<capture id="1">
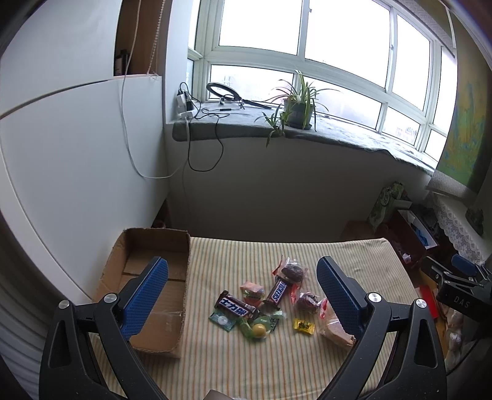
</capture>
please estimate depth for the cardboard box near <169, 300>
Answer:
12.5 inches.
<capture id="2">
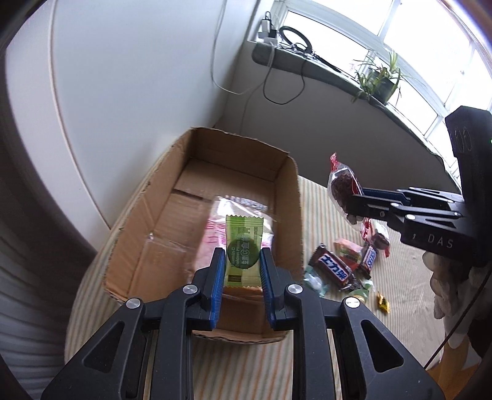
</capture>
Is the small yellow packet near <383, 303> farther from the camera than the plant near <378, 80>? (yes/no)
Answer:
No.
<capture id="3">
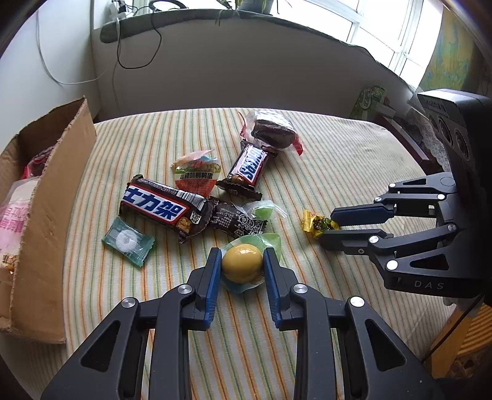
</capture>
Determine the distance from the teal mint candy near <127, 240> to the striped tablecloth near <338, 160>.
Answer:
10.0 inches.
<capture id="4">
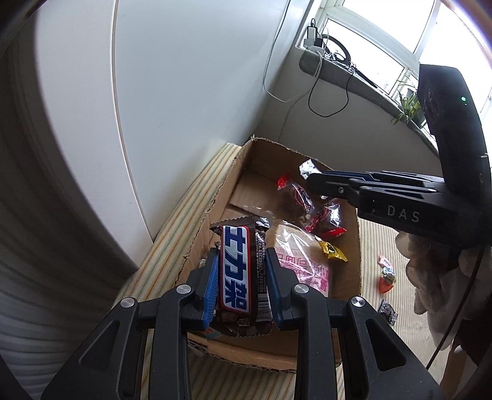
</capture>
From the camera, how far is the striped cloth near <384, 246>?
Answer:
11.3 inches.
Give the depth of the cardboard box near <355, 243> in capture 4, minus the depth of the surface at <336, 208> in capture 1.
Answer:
-27.3 inches.
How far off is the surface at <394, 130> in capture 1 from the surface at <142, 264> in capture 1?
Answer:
83.5 inches.
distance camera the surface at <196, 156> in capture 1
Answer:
28.8 inches.
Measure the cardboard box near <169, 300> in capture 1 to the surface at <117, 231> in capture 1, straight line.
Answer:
9.5 inches.
